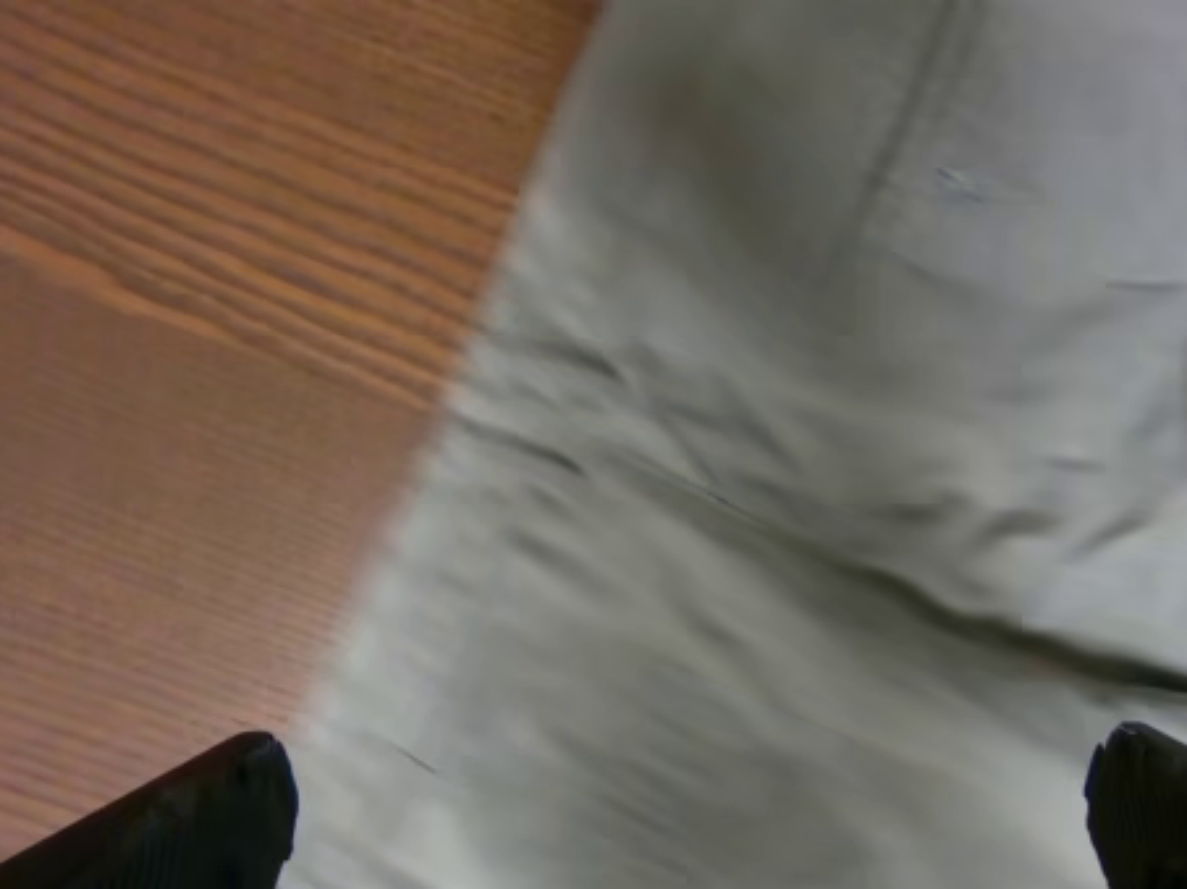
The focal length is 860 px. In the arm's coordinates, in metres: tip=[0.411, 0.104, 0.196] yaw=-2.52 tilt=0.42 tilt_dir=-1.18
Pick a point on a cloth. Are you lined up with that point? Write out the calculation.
Cloth: pixel (981, 447)
Where the gripper would land: (630, 539)
Gap right in the picture ≈ 0.126 m
Gap up in the picture ≈ 0.033 m
Picture right, in the arm's axes = (cos(yaw), sin(yaw)) = (cos(-2.52), sin(-2.52)) = (-0.813, -0.582)
Picture up, in the arm's axes = (-sin(yaw), cos(yaw)) = (0.582, -0.813)
Move = gap right * picture right + gap up * picture up = 0.126 * (-0.813, -0.582) + 0.033 * (0.582, -0.813) = (-0.083, -0.100) m
Goal = tip + move = (0.411, 0.104) + (-0.083, -0.100) = (0.328, 0.004) m
Length of the move = sqrt((-0.083)^2 + (-0.100)^2) = 0.130 m
Lined up (within 0.02 m)? 0.130 >= 0.02, so no
